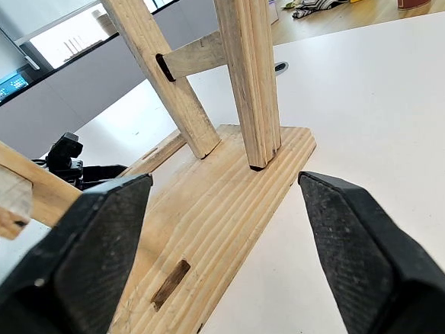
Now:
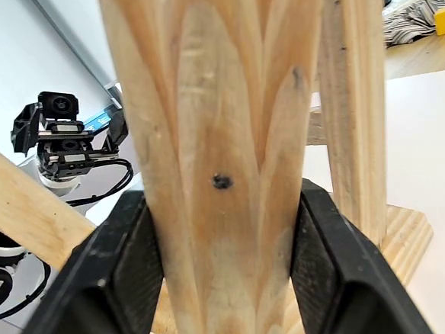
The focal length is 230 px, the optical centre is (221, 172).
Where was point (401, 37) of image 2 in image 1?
[322, 3]
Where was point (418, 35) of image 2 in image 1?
[335, 1]
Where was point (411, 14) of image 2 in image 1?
out of view
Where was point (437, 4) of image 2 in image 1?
out of view
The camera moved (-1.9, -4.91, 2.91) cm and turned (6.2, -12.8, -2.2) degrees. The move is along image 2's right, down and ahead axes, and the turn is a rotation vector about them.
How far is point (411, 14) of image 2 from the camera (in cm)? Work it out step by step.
Same point in image 1: out of view, so can't triangulate
Estimated depth ≈ 62.0 cm
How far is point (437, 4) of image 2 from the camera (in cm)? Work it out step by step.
Same point in image 1: out of view, so can't triangulate
Estimated depth ≈ 58.6 cm
